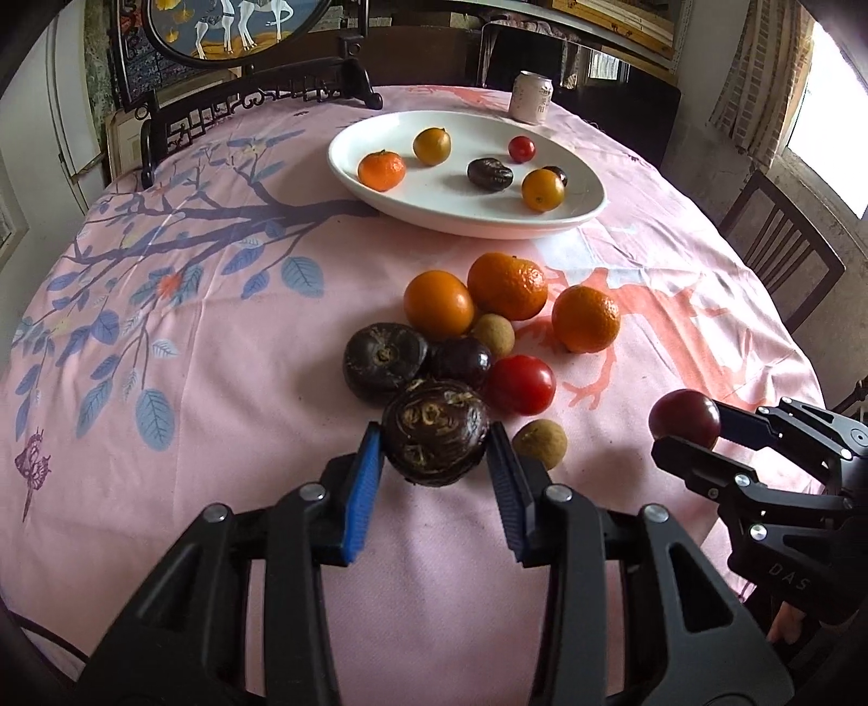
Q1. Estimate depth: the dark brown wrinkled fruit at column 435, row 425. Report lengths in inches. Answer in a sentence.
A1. The distance from the camera to the dark brown wrinkled fruit at column 435, row 425 is 4.3 in.

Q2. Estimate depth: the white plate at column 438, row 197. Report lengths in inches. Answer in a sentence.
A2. The distance from the camera to the white plate at column 438, row 197 is 10.1 in.

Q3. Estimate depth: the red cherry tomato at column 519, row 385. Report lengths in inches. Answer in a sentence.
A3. The distance from the camera to the red cherry tomato at column 519, row 385 is 5.7 in.

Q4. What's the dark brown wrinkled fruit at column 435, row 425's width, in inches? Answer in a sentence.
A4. The physical width of the dark brown wrinkled fruit at column 435, row 425 comes out to 1.4 in.

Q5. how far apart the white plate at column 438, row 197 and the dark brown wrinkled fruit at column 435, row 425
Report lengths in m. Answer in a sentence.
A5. Measured point to point, the white plate at column 438, row 197 and the dark brown wrinkled fruit at column 435, row 425 are 0.208 m apart.

